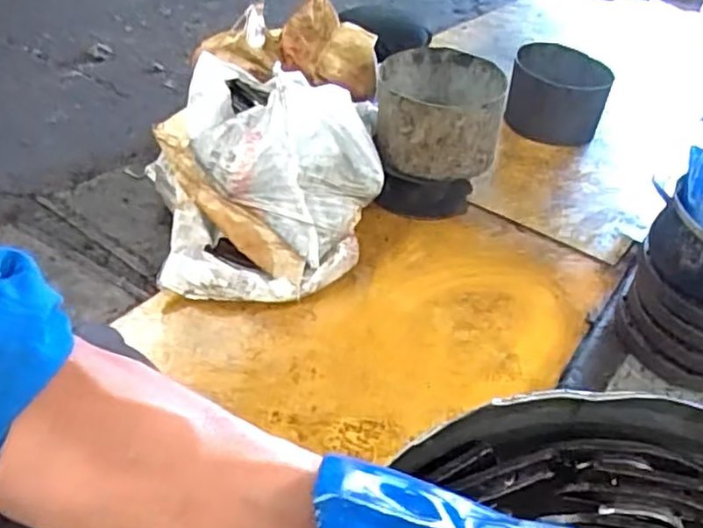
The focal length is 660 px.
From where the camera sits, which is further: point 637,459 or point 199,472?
point 637,459

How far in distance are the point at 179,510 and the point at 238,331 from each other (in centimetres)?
84.9

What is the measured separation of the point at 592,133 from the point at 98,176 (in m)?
1.263

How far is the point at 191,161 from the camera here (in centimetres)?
126.1

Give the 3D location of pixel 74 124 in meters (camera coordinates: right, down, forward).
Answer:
(-0.666, -0.340, 1.658)

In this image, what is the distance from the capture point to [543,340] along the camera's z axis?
4.021 ft

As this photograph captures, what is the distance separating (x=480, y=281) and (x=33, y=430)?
3.566 ft

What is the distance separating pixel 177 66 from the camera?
1.841m

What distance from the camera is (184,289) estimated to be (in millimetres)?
1227

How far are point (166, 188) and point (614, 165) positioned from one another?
1186 millimetres

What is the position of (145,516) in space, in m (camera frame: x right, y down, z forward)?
(-0.105, 0.130, 0.355)

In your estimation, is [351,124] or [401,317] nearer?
[401,317]

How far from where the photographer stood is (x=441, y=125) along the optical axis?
135.3cm

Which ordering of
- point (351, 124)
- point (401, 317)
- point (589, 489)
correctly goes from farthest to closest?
point (351, 124)
point (401, 317)
point (589, 489)

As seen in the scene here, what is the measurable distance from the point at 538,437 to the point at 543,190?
3.497 ft

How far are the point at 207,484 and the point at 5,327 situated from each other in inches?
4.96

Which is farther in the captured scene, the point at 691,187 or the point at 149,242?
the point at 149,242

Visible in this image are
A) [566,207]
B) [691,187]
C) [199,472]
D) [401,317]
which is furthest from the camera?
[566,207]

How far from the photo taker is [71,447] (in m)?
0.345

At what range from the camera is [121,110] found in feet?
5.503

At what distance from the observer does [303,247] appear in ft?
4.245

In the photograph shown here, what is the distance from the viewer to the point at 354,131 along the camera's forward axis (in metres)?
1.401

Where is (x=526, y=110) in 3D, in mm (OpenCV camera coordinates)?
(495, -436, 1822)
